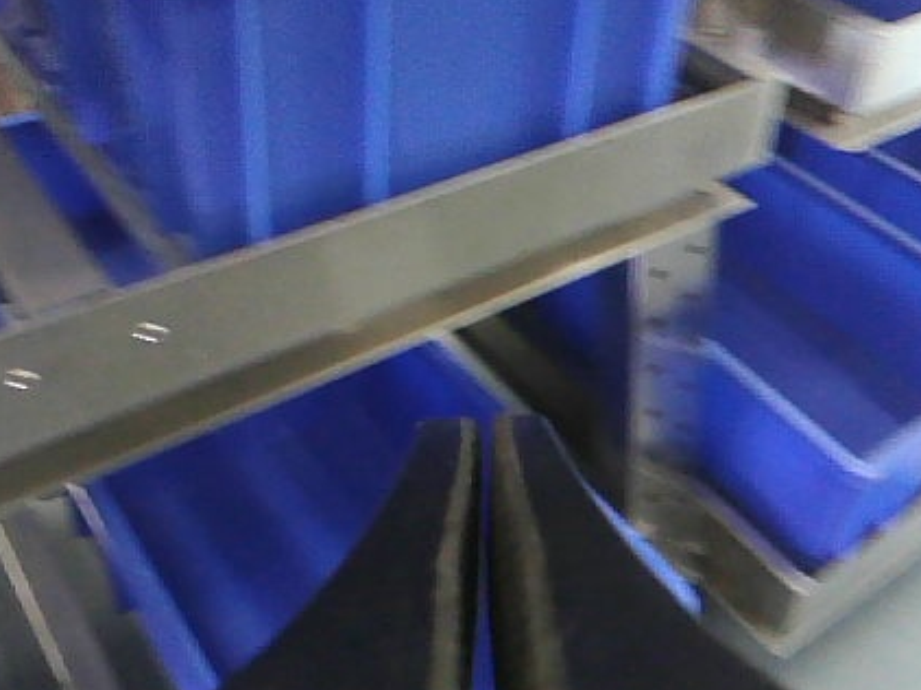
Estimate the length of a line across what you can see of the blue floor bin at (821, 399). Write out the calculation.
Real span ≈ 35.4 cm
Edge pixels: (748, 516), (918, 247)
Apparent span = √((918 - 748)² + (516 - 247)²) = 318 px
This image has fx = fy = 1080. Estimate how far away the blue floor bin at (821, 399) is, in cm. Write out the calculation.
Distance = focal length × real span / apparent span = 1080 × 35.4 / 318 = 120.2 cm
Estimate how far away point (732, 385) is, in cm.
104.7
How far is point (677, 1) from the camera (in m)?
0.644
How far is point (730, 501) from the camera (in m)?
1.159
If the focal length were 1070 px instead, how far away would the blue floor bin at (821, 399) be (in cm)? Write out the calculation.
Distance = focal length × real span / apparent span = 1070 × 35.4 / 318 = 119.1 cm
